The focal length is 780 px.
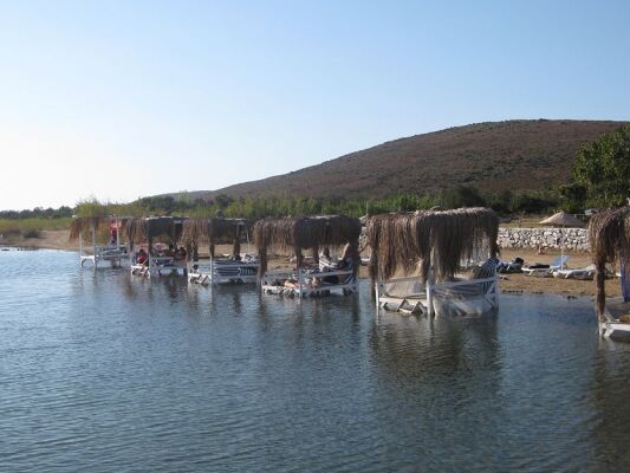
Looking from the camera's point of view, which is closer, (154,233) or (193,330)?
(193,330)

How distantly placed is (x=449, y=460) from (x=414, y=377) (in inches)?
178

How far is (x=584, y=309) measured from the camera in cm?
2141

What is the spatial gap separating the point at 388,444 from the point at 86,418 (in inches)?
192

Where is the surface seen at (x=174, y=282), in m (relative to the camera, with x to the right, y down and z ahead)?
(-6.25, 2.02, 34.68)

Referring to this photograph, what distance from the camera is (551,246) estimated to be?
3519cm

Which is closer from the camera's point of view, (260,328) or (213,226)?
(260,328)

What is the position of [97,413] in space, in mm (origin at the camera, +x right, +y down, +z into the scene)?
(-3510, 2852, 12616)

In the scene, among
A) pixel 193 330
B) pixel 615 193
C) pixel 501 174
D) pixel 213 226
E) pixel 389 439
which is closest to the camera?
pixel 389 439

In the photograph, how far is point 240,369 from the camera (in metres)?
15.4

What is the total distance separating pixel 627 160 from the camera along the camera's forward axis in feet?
128

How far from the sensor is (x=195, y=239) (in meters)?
34.3

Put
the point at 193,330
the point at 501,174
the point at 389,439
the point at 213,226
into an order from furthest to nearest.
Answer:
the point at 501,174, the point at 213,226, the point at 193,330, the point at 389,439

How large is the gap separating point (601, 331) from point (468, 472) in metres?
8.68

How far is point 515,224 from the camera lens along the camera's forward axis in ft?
147

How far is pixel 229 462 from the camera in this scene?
1023 cm

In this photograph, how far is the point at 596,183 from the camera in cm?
4044

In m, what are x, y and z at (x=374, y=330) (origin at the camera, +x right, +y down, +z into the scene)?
(1.48, 2.36, 19.58)

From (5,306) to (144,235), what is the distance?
1042 centimetres

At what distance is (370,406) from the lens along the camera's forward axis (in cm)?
1268

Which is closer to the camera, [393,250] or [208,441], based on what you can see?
[208,441]

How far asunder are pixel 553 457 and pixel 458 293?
1140 cm

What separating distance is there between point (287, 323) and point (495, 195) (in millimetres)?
40949
